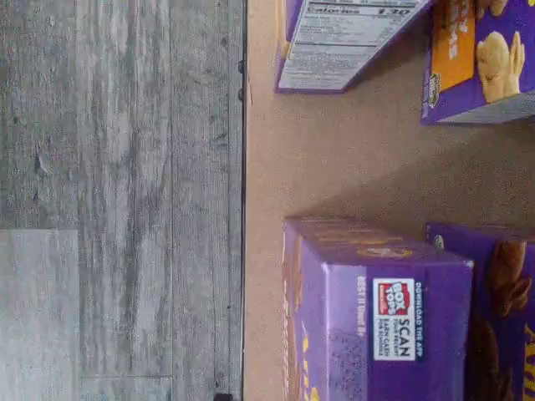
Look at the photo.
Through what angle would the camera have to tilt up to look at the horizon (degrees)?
88

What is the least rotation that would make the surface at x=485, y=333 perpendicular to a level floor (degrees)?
2

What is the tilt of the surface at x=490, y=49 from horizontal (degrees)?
87

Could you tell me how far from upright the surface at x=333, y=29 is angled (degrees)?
0

